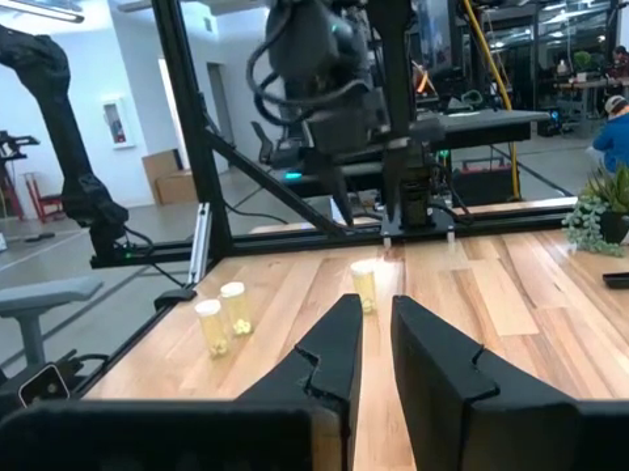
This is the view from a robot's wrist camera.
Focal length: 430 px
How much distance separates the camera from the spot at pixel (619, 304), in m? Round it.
about 0.44m
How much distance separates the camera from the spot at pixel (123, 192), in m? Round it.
about 4.86m
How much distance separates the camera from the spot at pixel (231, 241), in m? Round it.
about 0.80m
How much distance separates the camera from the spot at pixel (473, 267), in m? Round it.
about 0.59m
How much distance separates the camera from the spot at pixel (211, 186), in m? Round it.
about 0.76m
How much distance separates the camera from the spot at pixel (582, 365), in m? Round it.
about 0.36m
